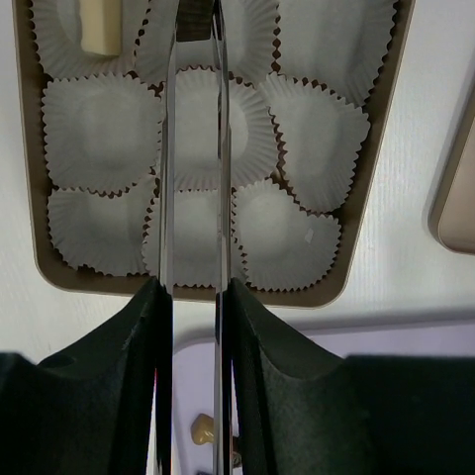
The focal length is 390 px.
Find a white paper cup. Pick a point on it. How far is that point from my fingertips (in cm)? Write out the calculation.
Where the fingertips would meet: at (194, 287), depth ≈ 14.9 cm
White paper cup: at (101, 119), depth ≈ 22.8 cm
Ahead = object depth - fingertip depth = 22.8 - 14.9 = 7.9 cm
Right of the fingertips ≈ -5.6 cm
Down from the fingertips ≈ -8.9 cm
Distance = √(ahead² + right² + down²) = √(7.9² + (-5.6)² + (-8.9)²) = 13.2 cm
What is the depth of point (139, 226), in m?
0.252
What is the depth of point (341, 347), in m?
0.309
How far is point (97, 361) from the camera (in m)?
0.072
